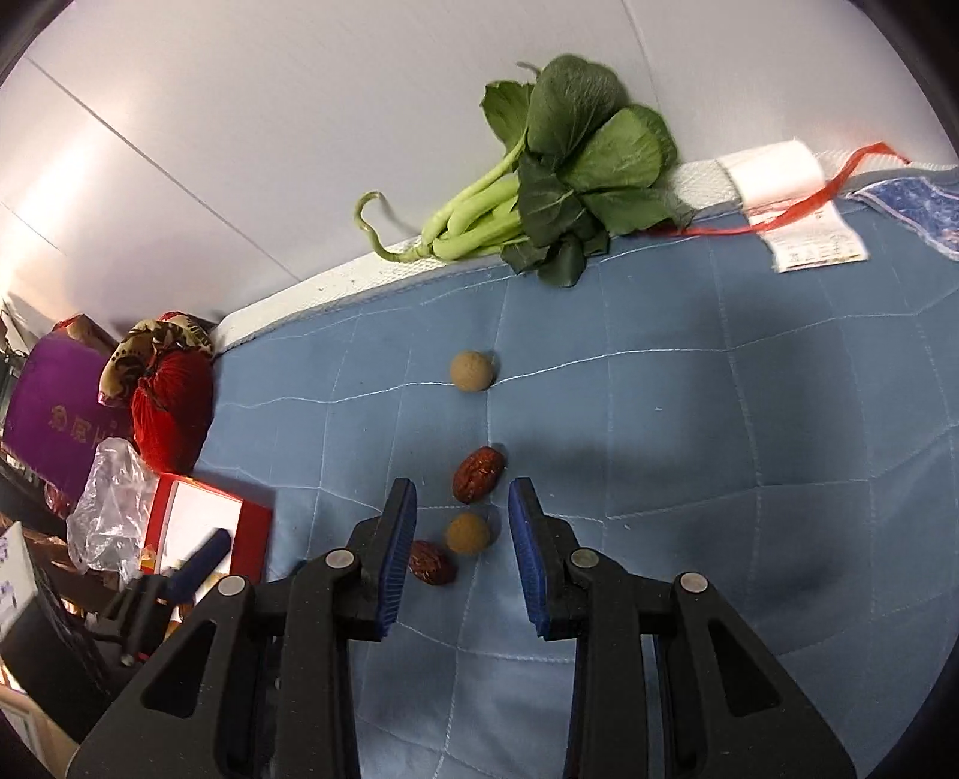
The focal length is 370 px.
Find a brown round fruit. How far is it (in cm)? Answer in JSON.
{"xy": [471, 369], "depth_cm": 19.6}
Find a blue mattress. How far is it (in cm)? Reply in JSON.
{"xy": [741, 423], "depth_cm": 12.5}
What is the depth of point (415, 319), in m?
0.26
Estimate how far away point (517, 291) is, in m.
0.22
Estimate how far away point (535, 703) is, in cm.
12.0
